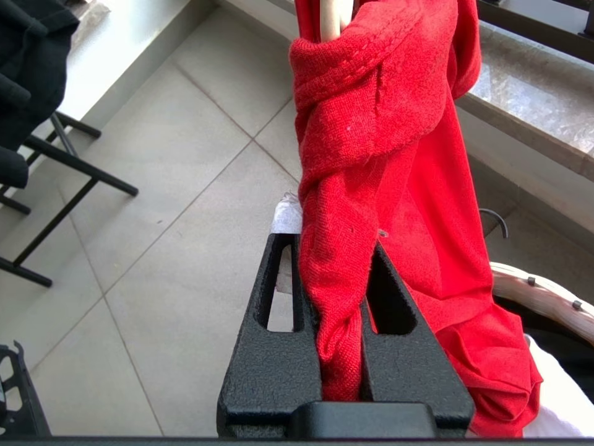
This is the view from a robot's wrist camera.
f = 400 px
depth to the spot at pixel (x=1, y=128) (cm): 54.3
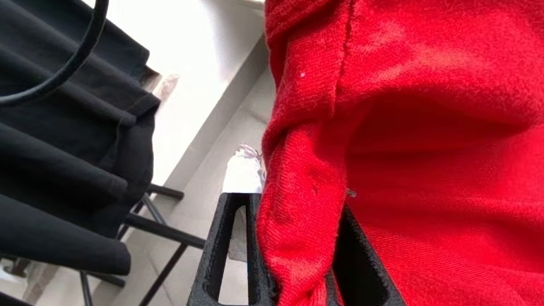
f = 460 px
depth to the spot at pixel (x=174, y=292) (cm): 138.9
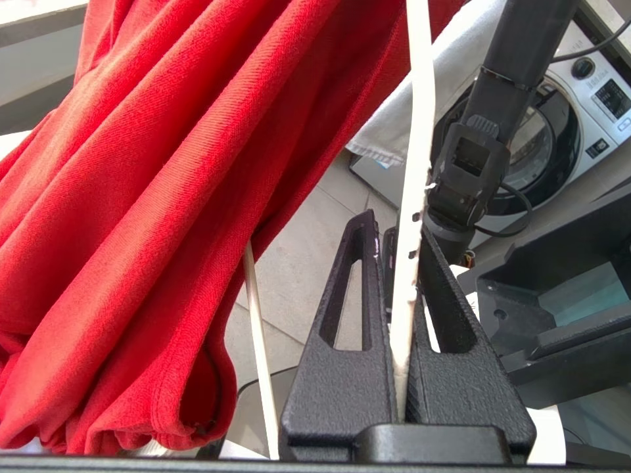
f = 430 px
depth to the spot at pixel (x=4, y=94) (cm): 78.1
